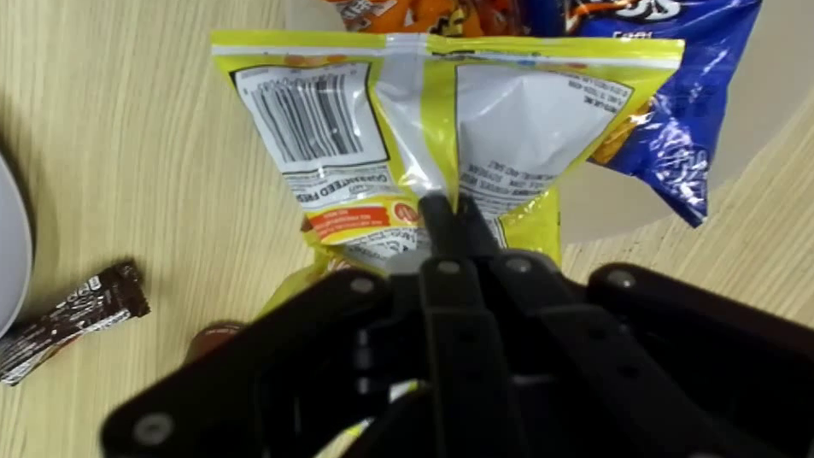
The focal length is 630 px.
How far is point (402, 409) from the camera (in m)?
0.09
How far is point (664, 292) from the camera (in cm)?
11.5
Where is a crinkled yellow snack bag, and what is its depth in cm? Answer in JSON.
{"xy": [400, 115], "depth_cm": 15.6}
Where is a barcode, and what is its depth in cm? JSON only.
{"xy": [305, 108], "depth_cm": 16.0}
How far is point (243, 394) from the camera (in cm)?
9.2
